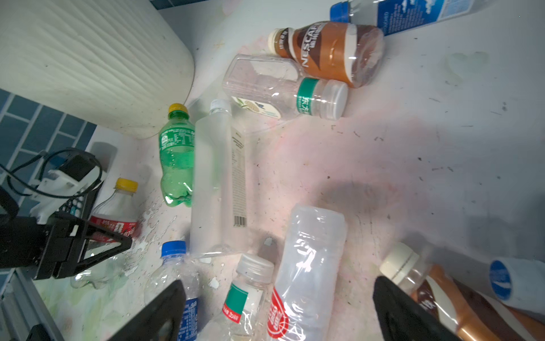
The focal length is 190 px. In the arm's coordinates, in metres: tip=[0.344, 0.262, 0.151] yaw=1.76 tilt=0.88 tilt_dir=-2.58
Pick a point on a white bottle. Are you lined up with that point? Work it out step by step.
White bottle: at (312, 251)
Going straight down, the gripper lands at: (314, 271)
Gap right in the picture ~ 0.001 m
Gap up in the picture ~ 0.016 m
Picture right, in the arm's axes = (cos(yaw), sin(yaw)) = (cos(1.76), sin(1.76)) = (-0.188, 0.982)
Picture up, in the arm's axes = (-sin(yaw), cos(yaw)) = (-0.982, -0.188)
Move = gap right * picture right + gap up * picture up = 0.001 * (-0.188, 0.982) + 0.016 * (-0.982, -0.188) = (-0.016, -0.002) m
Goal = tip + move = (0.344, 0.262) + (-0.016, -0.002) = (0.328, 0.260) m
Length of the move = sqrt((-0.016)**2 + (-0.002)**2) = 0.016 m
Lined up (within 0.02 m)? 0.016 < 0.02, so yes
